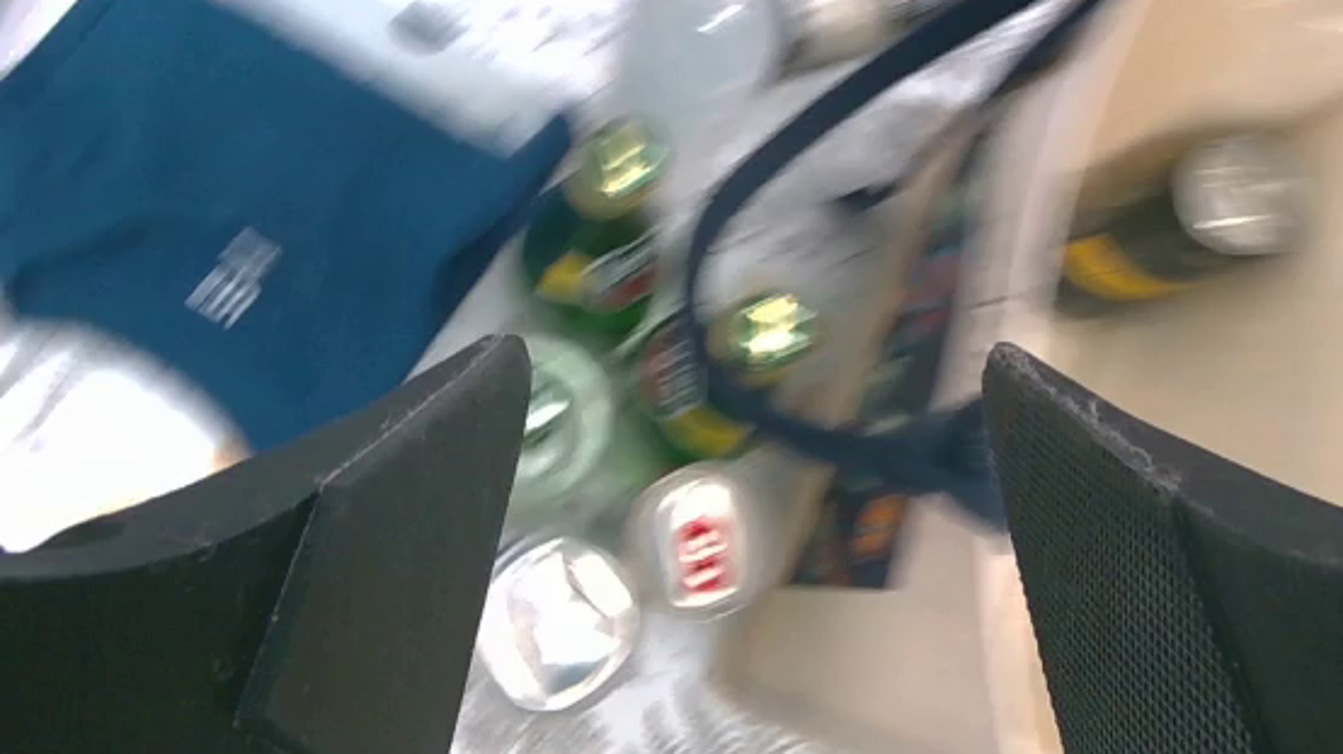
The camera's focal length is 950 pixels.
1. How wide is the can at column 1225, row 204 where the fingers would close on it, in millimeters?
about 49 mm
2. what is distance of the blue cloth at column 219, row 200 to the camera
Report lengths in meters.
about 0.432 m
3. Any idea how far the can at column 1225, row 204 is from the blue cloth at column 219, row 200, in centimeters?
about 44.7 cm
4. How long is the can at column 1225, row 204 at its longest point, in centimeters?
about 11.9 cm
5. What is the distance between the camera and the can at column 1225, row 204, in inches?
about 15.8 in
